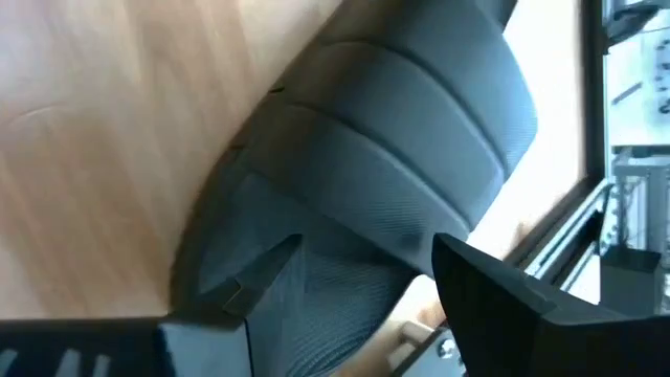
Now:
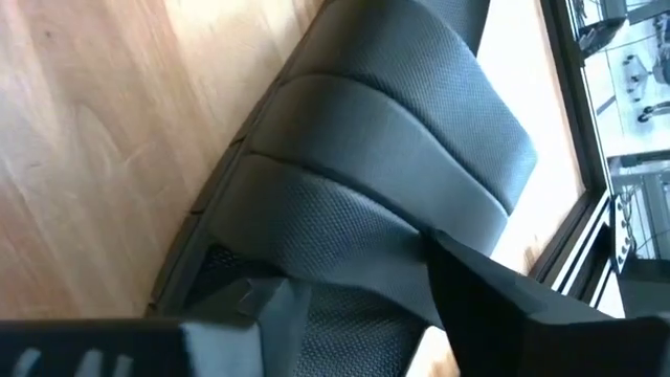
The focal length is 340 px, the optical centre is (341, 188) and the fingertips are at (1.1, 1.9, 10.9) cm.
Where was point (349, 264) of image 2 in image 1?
[356, 210]
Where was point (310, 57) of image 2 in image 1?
[350, 25]
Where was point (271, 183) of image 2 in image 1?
[306, 133]
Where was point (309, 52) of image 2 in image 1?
[349, 21]
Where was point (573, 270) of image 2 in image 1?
[557, 248]
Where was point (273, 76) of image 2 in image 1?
[312, 37]
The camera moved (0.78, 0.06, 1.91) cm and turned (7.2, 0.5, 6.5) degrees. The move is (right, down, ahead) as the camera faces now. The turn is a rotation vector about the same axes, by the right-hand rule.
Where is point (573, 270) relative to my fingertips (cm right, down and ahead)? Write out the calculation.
Match in image 1: (557, 248)
Lens distortion: small
Without the rotation = (557, 248) rotated by (-7.2, -0.5, -6.5) degrees = (566, 267)
Shift in x = 566 − 573 = -7 px, too small to triangulate
Depth by eye ≈ 28.6 cm
Right of the camera ≈ 19.7 cm
Down from the camera ≈ 7.0 cm
From the fingertips = (right, down, depth) − fingertips = (19.7, 7.0, 28.6) − (1.1, 1.9, 10.9) = (18.6, 5.1, 17.7) cm
Between the fingers? no
